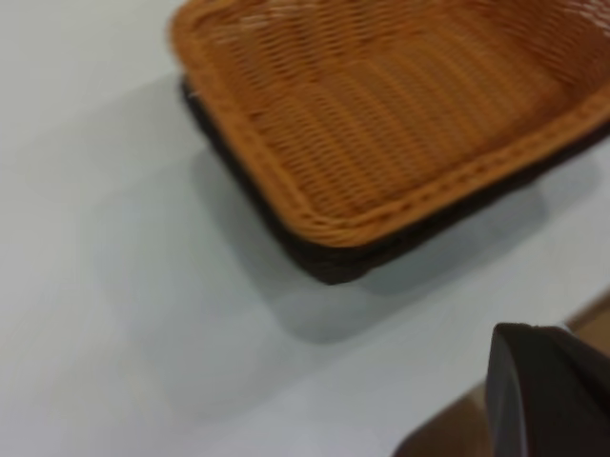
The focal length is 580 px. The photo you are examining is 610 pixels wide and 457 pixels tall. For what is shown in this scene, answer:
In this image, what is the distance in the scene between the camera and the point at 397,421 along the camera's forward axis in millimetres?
345

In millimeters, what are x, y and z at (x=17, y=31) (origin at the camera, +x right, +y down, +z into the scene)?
(-230, -160, 462)

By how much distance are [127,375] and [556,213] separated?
30.5cm

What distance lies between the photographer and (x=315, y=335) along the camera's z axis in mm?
363

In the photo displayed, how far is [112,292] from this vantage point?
370 millimetres

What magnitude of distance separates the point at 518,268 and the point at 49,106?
35.4 cm

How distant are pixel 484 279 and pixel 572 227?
79 mm

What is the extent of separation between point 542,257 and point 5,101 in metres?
0.401

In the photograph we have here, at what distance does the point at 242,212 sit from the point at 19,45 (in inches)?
9.10

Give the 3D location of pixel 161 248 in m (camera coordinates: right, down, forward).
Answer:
(-0.099, 0.008, 0.385)

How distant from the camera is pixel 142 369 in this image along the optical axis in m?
0.350

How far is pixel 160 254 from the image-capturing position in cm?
38.2

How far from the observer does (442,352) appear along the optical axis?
0.365 meters

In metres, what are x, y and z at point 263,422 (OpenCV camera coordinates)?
(-0.028, 0.108, 0.337)

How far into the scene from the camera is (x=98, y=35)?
1.516 feet

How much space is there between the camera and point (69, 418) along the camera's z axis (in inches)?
13.26

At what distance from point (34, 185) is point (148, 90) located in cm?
10.7

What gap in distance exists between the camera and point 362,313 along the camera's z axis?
37.3 centimetres
